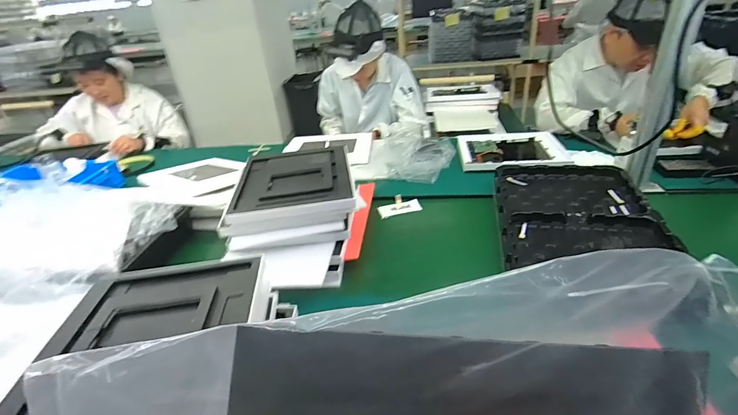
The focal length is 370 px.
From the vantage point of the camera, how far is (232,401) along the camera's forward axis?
0.196 meters

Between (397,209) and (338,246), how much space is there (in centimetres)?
27.5

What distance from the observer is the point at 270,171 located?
2.820ft

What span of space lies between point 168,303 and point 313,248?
0.279 metres

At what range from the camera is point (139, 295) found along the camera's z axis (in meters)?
0.537

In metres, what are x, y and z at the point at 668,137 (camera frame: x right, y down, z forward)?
(0.882, -0.205, 1.098)

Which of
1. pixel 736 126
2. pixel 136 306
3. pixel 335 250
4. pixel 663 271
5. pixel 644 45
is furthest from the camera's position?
pixel 644 45

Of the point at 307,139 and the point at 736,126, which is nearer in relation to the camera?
the point at 736,126

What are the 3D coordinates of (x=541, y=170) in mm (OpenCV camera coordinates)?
(441, -94, 955)

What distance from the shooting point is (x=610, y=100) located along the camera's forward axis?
1340mm

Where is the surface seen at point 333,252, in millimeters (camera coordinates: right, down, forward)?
(-70, 89, 734)

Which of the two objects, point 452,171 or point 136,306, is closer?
point 136,306

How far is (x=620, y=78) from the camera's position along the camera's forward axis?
1.302 m

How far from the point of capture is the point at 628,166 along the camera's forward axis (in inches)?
36.21

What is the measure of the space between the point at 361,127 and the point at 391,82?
0.737 ft

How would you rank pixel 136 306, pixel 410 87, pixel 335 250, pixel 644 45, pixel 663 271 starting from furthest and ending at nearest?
pixel 410 87 → pixel 644 45 → pixel 335 250 → pixel 136 306 → pixel 663 271

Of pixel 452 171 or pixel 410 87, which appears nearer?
pixel 452 171

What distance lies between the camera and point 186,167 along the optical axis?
3.975ft

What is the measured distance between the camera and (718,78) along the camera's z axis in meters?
1.117

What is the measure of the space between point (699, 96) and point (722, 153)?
0.321 m

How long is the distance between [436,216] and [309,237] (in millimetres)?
351

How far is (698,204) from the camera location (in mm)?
956

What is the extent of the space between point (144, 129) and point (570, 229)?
1605 mm
